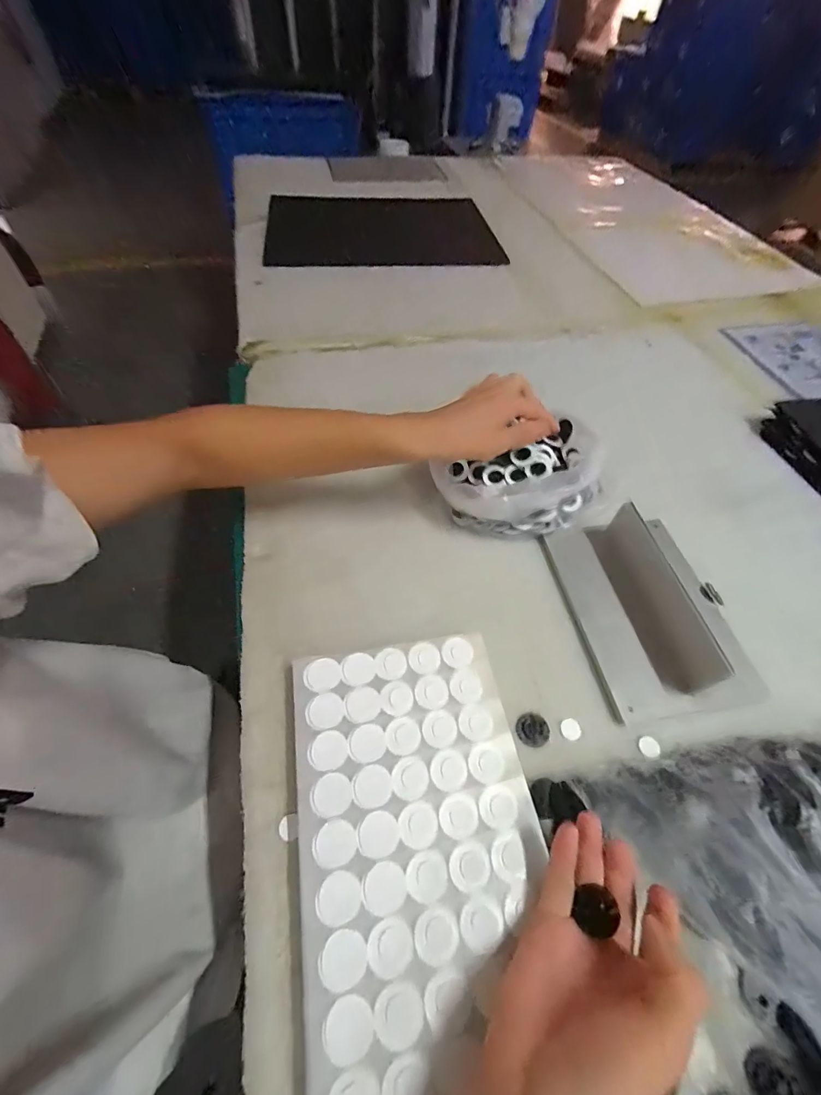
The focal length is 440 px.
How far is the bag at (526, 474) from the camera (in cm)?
46.6
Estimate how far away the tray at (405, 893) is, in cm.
30.1
